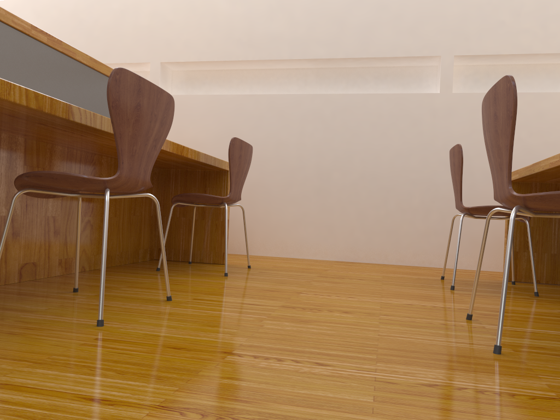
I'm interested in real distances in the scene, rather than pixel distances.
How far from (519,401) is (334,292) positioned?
1.17 m

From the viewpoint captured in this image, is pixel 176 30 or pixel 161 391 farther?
pixel 176 30

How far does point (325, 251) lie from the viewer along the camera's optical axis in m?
3.51

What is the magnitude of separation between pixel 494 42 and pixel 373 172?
3.89 ft

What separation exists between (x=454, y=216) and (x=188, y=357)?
1.94 meters

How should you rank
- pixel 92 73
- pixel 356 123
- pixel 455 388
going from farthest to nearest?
pixel 356 123
pixel 92 73
pixel 455 388

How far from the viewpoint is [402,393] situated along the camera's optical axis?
34.1 inches

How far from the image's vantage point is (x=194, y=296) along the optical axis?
1.75m

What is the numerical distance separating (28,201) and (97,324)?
0.90 m

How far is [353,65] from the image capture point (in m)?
3.67

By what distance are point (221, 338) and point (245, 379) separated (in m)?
0.29

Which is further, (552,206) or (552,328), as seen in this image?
(552,328)

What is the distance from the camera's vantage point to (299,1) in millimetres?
3587

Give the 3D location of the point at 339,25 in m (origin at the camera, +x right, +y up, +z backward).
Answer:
(0.43, 1.34, -3.52)

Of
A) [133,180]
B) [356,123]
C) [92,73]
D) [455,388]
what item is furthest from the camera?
[356,123]

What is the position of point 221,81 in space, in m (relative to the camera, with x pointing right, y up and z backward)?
(-0.48, 1.04, -3.94)

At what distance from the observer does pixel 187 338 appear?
3.85ft

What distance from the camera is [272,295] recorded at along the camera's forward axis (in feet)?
6.12

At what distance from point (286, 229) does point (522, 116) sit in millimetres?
1784

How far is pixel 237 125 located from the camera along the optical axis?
3.67 metres

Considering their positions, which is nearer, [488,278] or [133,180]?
[133,180]

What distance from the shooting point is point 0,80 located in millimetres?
1169

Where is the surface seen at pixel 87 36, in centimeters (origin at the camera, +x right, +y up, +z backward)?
(-158, 142, -397)
